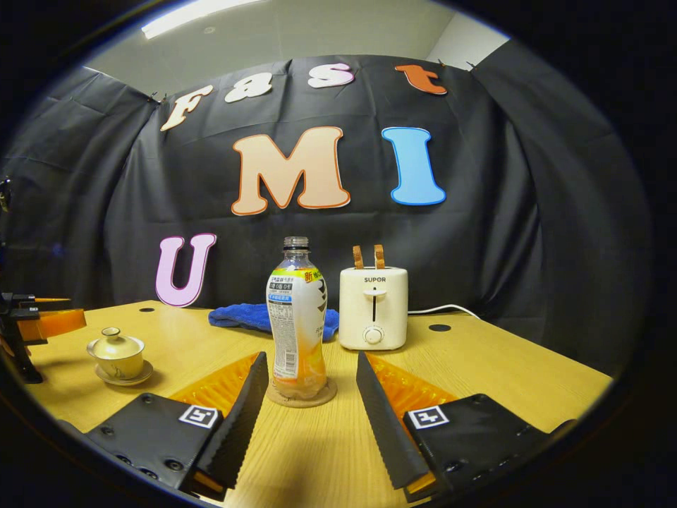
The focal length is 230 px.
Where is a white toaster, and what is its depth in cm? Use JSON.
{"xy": [371, 288], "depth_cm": 36.5}
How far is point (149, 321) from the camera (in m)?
0.490
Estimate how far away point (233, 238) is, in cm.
69.8
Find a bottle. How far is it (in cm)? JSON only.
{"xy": [297, 284], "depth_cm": 20.7}
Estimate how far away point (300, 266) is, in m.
0.217
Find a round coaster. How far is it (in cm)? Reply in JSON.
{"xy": [328, 392], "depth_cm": 24.1}
